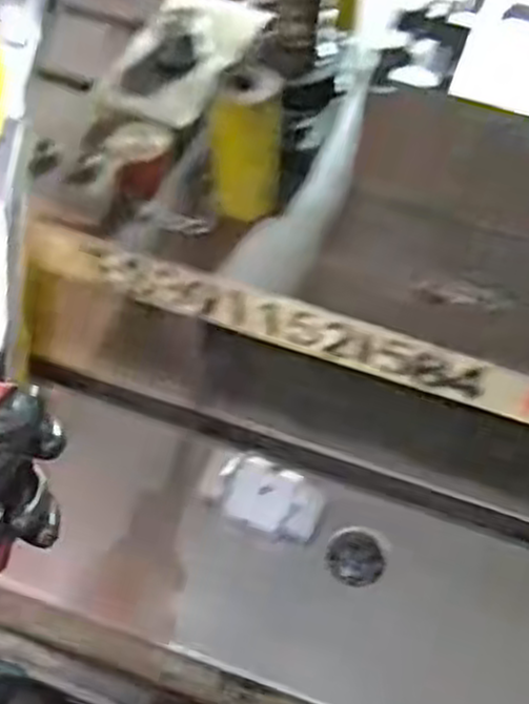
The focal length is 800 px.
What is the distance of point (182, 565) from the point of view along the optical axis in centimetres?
57.8

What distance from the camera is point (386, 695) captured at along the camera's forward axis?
56.2cm

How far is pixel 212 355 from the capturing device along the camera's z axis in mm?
700

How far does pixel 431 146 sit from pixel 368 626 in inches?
13.41

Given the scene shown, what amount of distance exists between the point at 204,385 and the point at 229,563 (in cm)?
17.9

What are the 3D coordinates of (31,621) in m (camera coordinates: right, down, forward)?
(-0.188, 0.217, 0.612)

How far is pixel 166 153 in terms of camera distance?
612 millimetres

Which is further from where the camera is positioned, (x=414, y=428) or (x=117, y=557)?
(x=414, y=428)

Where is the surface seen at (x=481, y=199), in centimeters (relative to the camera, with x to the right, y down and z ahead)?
(14.2, -9.5, 55.1)

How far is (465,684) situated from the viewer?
549 mm

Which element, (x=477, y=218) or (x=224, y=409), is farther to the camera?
(x=224, y=409)

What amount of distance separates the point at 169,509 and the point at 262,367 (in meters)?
0.166

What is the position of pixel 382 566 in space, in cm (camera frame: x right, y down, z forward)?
(9.0, 16.5, 58.8)

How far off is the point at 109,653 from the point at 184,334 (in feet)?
0.899

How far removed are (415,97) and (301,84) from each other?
10.3cm

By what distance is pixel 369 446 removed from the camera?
70.8cm

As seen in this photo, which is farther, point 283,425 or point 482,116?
point 283,425

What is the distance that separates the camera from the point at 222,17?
684mm

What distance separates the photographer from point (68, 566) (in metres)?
0.578

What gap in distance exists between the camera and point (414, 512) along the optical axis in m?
0.589

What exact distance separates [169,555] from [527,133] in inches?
14.75
